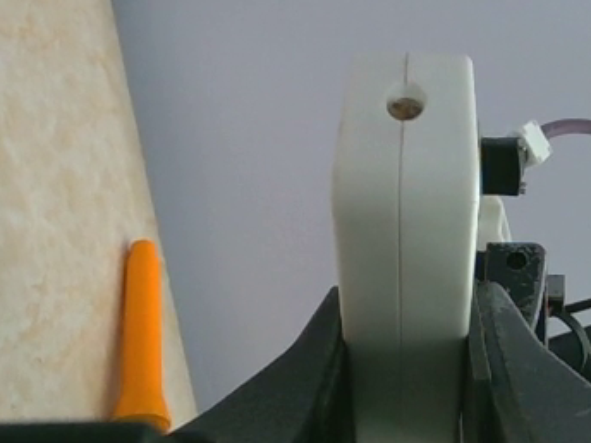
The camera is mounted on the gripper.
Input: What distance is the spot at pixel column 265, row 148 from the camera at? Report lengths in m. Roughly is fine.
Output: Roughly 0.95 m.
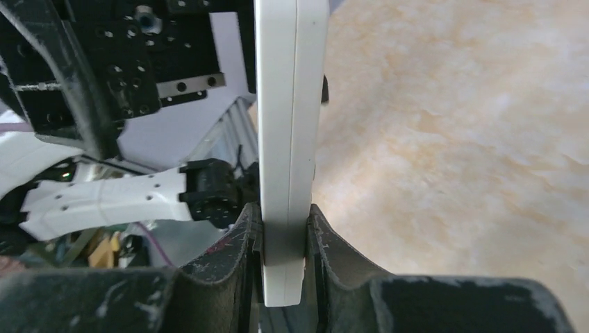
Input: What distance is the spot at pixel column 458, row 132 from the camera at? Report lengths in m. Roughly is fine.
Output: Roughly 0.34 m.
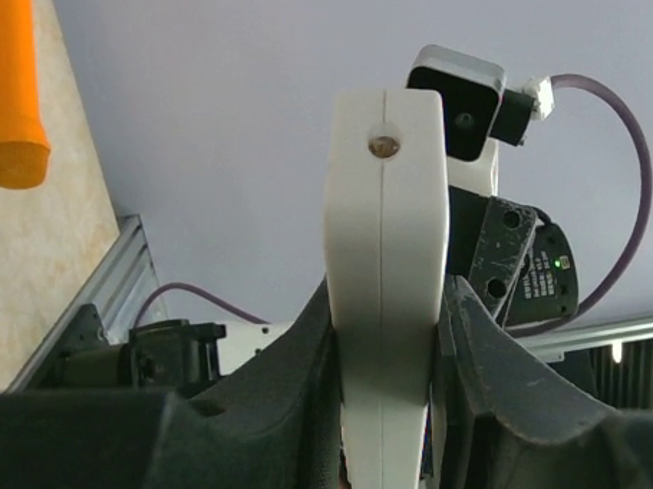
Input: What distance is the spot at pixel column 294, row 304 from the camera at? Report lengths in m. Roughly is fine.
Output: Roughly 0.94 m.
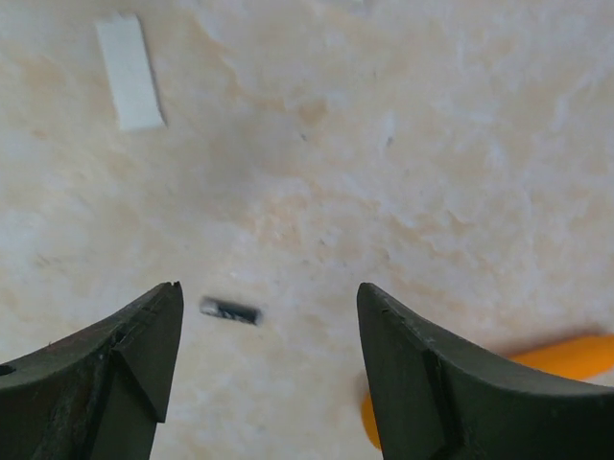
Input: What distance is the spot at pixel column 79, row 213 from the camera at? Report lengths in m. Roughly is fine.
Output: Roughly 0.25 m.
